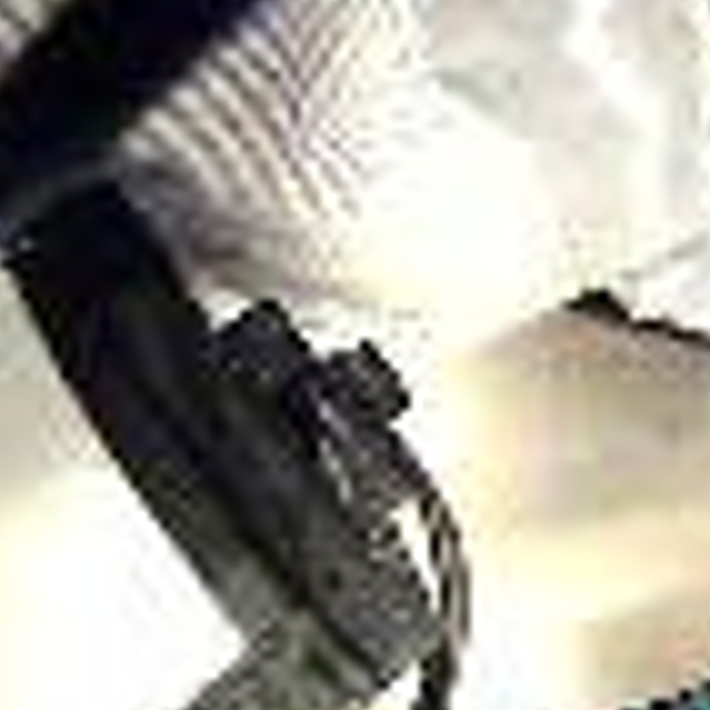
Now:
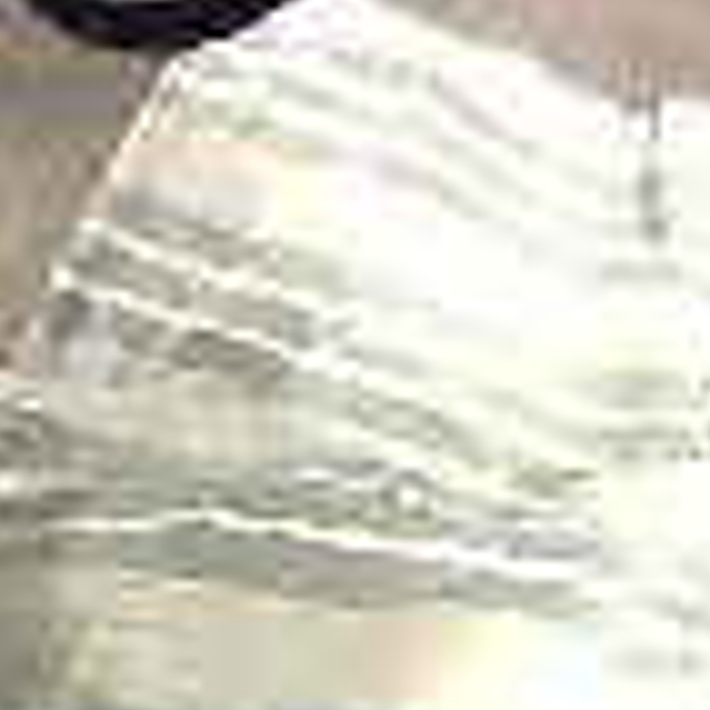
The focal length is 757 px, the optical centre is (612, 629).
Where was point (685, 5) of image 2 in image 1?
out of view
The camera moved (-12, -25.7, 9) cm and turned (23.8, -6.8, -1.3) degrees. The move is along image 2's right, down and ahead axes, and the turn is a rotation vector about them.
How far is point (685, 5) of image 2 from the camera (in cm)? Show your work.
Same point in image 1: out of view, so can't triangulate
Depth ≈ 20.1 cm
